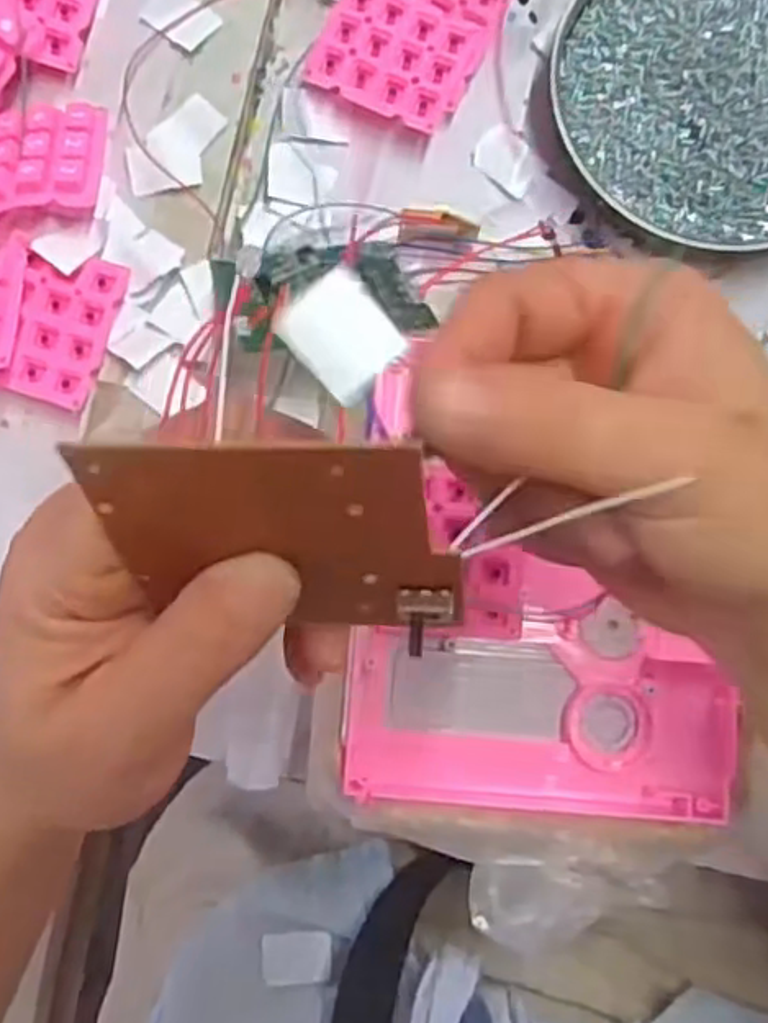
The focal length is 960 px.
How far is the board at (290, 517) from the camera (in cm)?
19.3
